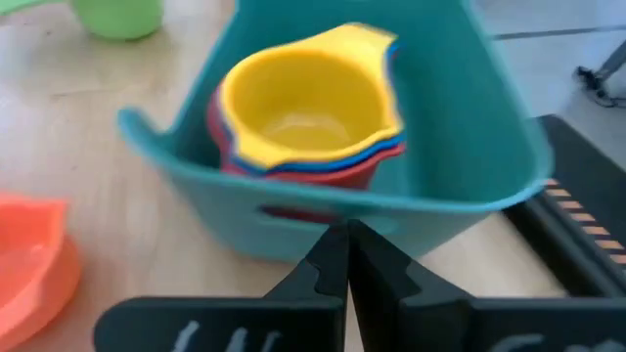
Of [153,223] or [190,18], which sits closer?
[153,223]

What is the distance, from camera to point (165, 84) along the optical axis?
23.1cm

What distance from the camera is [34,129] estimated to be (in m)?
0.191

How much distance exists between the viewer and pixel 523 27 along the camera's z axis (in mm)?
2317

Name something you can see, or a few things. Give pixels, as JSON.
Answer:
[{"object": "yellow cup", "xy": [308, 102]}]

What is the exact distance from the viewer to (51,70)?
226 mm

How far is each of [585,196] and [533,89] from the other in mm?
793

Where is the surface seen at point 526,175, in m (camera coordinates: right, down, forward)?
(0.076, -0.001, 0.113)

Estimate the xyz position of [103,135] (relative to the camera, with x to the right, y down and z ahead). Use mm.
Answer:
(-131, -27, 194)

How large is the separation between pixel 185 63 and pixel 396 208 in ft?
0.739

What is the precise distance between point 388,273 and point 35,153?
21.3cm

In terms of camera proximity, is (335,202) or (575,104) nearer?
(335,202)

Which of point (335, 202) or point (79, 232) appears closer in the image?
point (335, 202)

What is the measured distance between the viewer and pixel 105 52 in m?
0.247

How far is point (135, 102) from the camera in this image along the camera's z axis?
216 mm

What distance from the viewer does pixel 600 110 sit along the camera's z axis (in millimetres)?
1775

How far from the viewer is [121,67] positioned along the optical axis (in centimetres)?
23.7

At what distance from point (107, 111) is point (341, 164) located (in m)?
0.179
